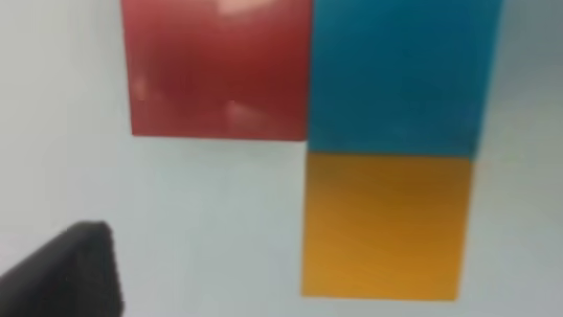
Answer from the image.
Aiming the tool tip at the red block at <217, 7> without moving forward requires 1.0 in left and 1.5 in up.
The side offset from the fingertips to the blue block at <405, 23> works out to 0.5 in right.
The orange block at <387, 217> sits 1.0 in from the gripper's fingertips.
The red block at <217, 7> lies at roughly 5.1 in from the camera.
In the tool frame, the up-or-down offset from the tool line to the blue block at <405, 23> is 1.4 in up.
